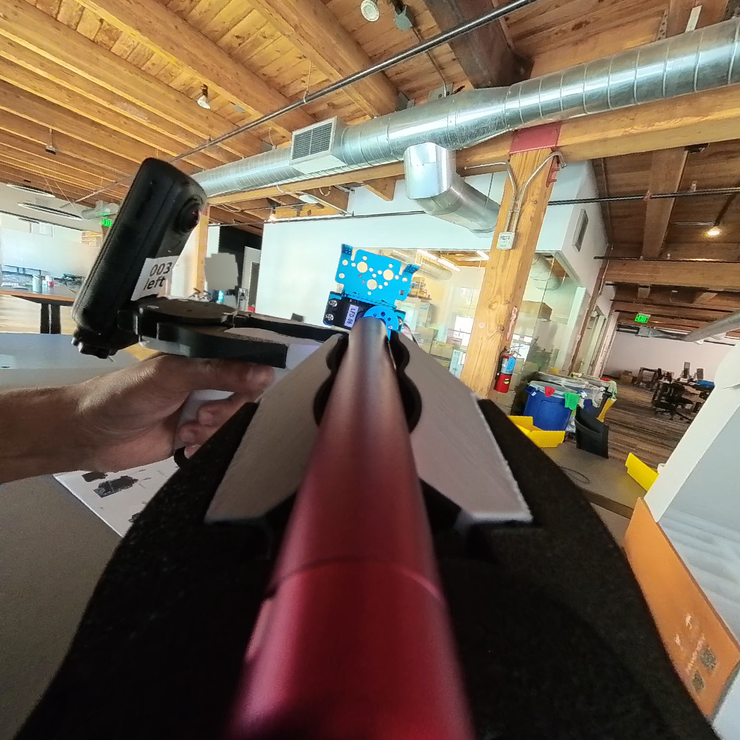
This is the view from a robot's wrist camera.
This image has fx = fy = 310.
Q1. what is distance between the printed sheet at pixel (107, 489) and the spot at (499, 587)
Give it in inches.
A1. about 21.1 in

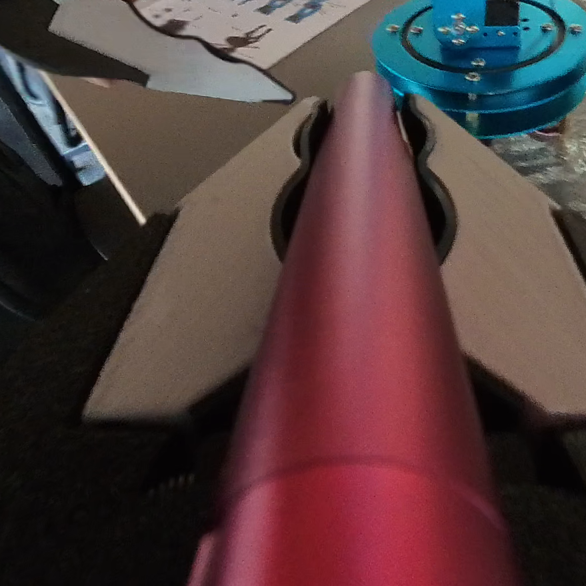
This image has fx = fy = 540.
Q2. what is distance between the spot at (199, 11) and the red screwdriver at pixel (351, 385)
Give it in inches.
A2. about 21.6 in

